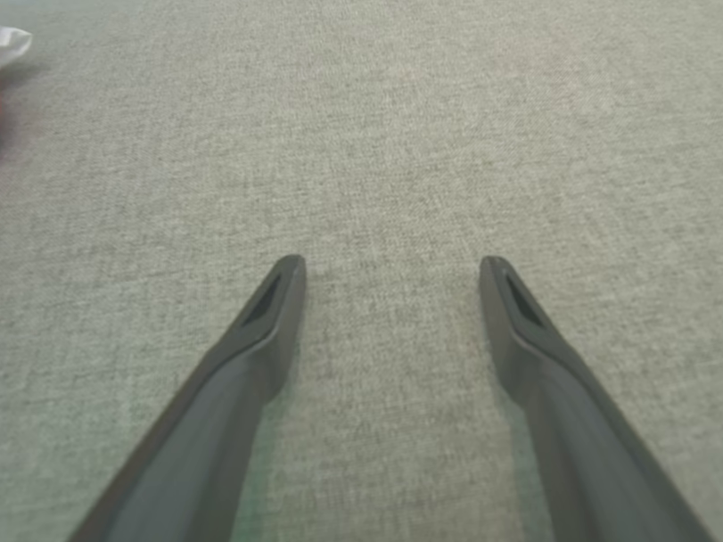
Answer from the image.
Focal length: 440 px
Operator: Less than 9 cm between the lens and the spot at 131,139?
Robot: No.
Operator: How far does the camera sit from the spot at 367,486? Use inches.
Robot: 3.2 in.
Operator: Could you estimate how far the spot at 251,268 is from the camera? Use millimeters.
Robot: 108 mm.
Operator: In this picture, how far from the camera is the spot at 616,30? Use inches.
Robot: 6.6 in.
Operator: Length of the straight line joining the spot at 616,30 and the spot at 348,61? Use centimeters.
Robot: 11.2 cm.
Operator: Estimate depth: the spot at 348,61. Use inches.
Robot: 6.4 in.
